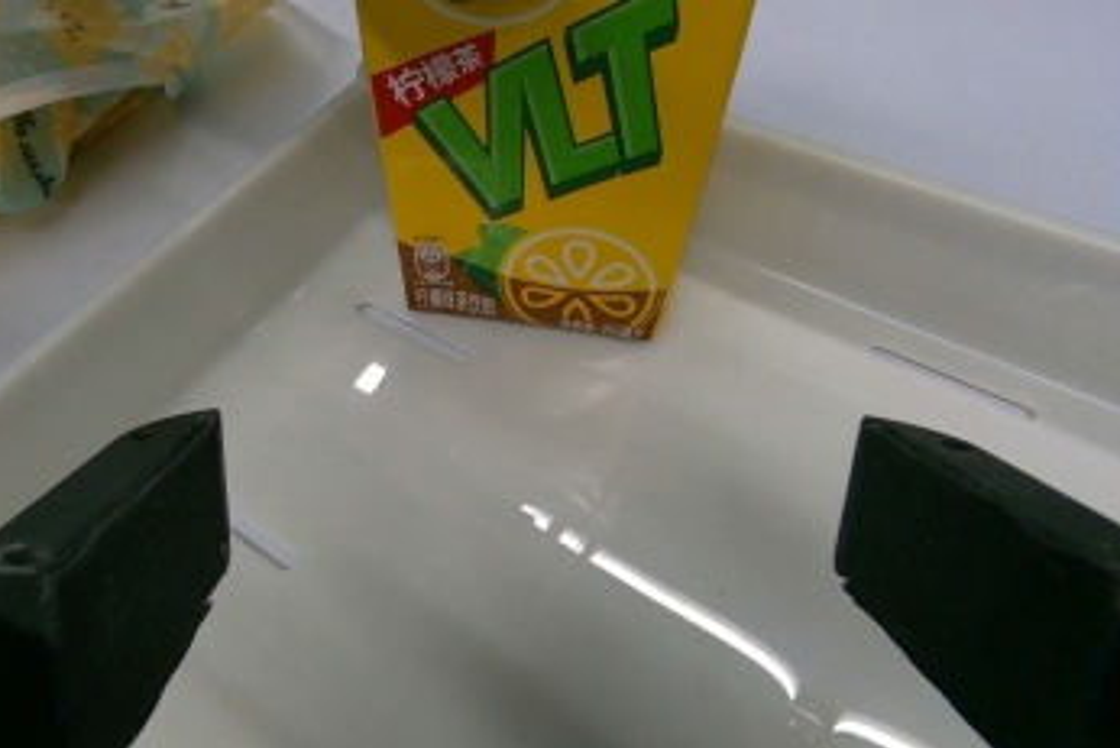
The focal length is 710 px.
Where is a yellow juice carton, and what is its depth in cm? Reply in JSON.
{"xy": [551, 98], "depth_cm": 13.0}
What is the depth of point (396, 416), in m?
0.170
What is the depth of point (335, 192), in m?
0.193
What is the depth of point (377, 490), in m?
0.160
